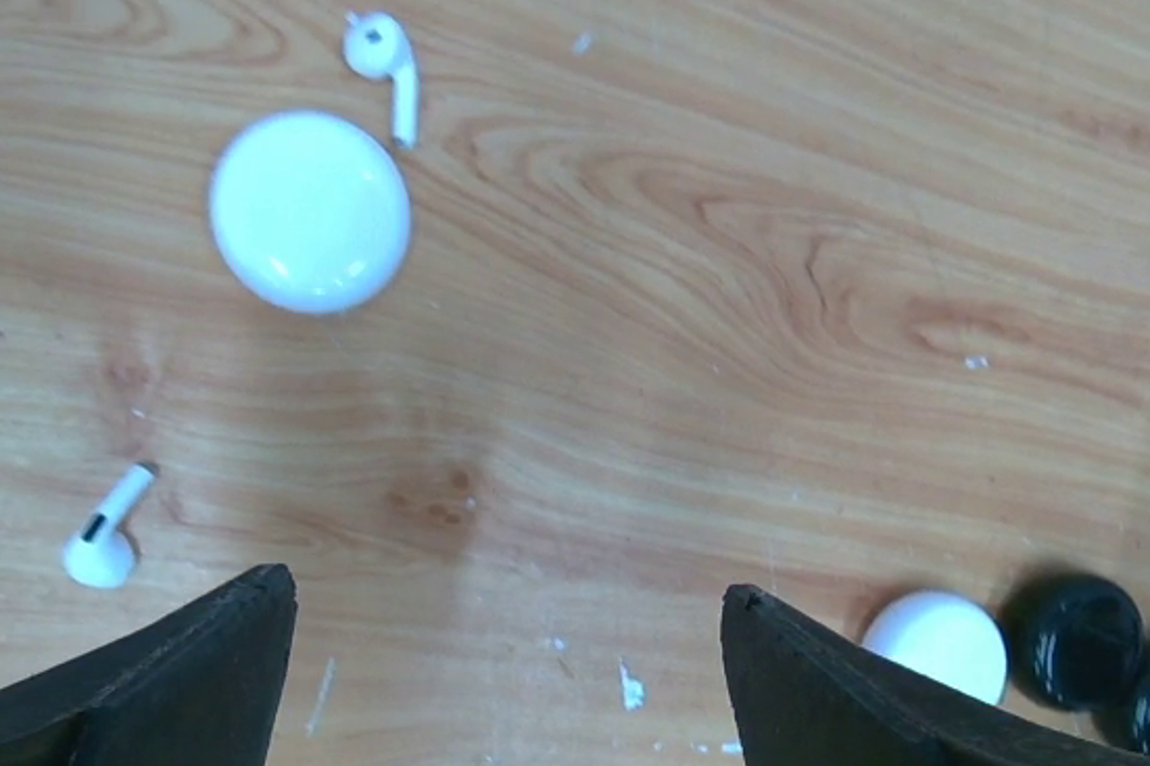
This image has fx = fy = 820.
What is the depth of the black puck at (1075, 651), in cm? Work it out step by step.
Real size ≈ 4.5 cm
Edges: (1075, 575), (1075, 708)
Apparent size = 708 − 575 = 133 px
Distance from the camera = focal length × real size ÷ apparent size = 820 × 4.5 ÷ 133 = 27.7 cm
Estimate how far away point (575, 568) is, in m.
0.245
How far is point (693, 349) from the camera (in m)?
0.247
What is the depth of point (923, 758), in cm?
7.6
